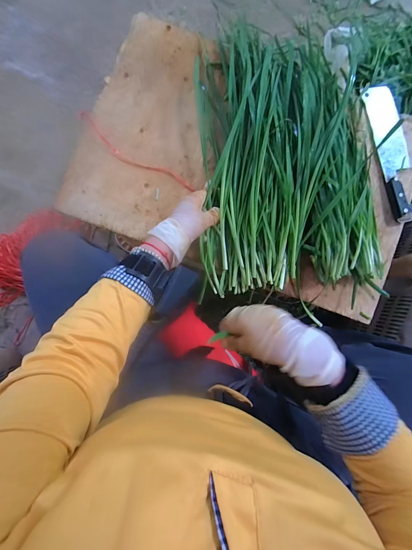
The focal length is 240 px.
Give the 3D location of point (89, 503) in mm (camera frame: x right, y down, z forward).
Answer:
(-63, 124, 133)

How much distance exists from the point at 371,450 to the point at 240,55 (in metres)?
0.600

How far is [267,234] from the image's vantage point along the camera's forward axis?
412mm

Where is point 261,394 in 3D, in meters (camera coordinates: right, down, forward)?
(0.075, 0.162, 0.333)

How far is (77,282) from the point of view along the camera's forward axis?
1.365 ft

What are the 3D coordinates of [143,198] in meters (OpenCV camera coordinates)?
(-0.112, -0.138, 0.441)

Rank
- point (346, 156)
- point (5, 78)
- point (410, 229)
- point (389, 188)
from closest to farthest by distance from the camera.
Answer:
1. point (346, 156)
2. point (389, 188)
3. point (410, 229)
4. point (5, 78)

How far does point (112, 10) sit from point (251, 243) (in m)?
1.017

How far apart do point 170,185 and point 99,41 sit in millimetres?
789

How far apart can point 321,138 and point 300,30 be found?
0.782 metres

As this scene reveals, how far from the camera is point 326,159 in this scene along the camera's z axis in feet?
1.347

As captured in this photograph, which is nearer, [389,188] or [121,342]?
[121,342]

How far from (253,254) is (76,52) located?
96.2 centimetres

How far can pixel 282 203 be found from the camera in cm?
41.3

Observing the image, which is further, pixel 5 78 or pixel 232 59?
pixel 5 78

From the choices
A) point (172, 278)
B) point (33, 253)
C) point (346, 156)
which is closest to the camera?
point (172, 278)

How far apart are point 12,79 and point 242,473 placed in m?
1.178

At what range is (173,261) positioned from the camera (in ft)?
1.155

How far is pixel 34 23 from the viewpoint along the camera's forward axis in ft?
2.712

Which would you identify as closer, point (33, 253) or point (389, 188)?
point (33, 253)

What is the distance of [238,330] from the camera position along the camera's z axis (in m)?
0.316

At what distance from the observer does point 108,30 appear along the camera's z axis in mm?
830

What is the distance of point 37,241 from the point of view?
0.376m
